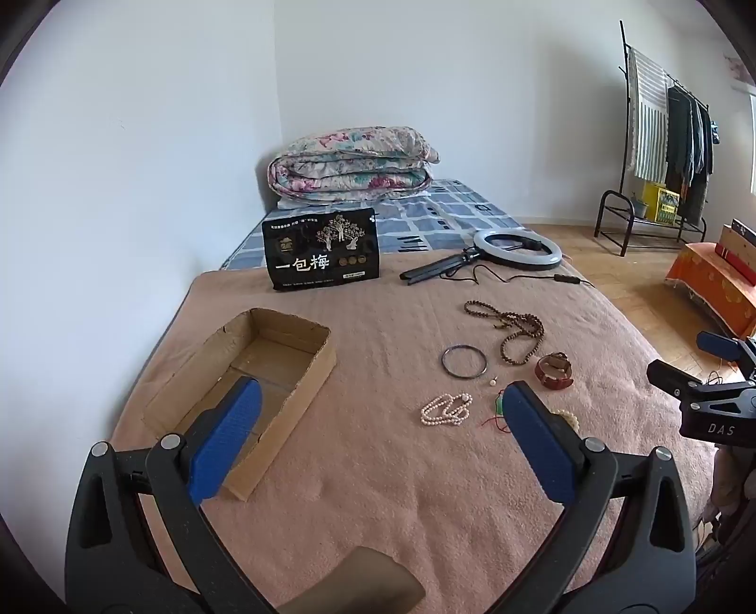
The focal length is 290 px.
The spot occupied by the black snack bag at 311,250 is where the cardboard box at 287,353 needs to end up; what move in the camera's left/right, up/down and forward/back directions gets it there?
right 0.005 m, up 0.183 m, forward 0.143 m

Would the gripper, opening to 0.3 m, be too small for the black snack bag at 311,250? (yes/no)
no

